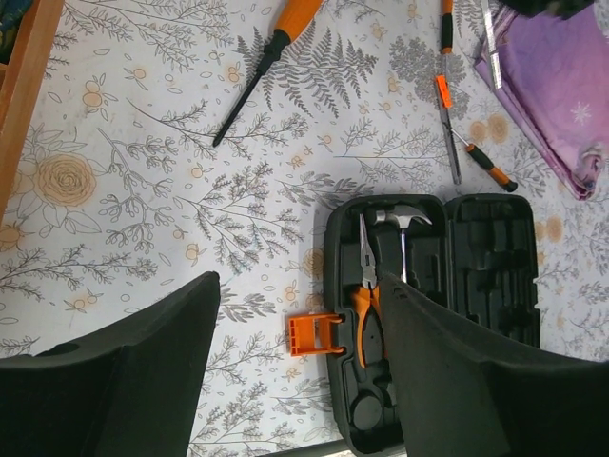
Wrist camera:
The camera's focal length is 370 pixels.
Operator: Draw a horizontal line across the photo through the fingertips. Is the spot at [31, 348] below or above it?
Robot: Below.
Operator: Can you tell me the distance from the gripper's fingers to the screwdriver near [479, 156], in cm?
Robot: About 39.4 cm.
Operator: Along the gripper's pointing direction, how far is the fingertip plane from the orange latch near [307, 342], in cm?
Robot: About 6.4 cm.
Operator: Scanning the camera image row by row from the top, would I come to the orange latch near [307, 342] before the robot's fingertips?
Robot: No.
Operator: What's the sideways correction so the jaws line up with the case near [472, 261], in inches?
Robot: Right: 7.9 in.
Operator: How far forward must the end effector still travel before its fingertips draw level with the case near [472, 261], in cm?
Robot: About 17.3 cm.
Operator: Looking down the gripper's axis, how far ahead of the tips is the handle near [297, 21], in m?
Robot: About 0.283 m.
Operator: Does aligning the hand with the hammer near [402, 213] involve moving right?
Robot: Yes.
